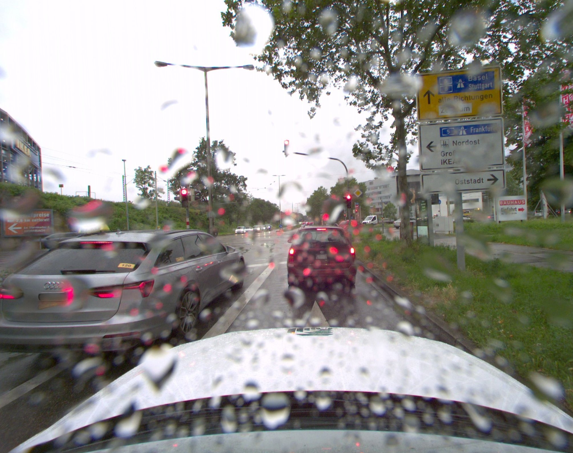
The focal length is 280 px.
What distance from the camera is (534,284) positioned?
186 inches

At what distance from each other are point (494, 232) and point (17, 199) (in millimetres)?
44136

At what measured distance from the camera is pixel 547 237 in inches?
461

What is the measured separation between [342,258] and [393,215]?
205 centimetres

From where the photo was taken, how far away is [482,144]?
626 cm

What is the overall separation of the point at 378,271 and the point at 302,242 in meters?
2.72

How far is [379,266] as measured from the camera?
27.2ft

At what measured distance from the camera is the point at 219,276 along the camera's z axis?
17.2 feet

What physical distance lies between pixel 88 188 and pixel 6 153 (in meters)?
41.7

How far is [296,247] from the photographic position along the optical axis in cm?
624

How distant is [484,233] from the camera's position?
1724 cm

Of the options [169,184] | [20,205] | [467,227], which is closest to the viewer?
[467,227]

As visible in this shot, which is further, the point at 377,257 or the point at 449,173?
the point at 377,257

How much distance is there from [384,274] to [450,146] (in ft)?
11.6

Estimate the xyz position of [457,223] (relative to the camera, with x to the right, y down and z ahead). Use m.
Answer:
(15.07, -0.26, 23.20)

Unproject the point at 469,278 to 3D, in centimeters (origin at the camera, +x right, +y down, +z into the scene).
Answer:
(399, 110, 573)

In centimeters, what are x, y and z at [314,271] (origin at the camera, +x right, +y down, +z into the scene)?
(65, 97, 609)

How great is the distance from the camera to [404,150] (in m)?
6.75

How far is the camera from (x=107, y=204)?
43917 millimetres

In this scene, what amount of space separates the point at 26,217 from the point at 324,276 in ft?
124

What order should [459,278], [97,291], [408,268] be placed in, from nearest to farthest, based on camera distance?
[97,291] < [459,278] < [408,268]

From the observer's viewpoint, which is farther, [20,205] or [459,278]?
[20,205]

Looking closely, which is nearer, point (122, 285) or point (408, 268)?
point (122, 285)
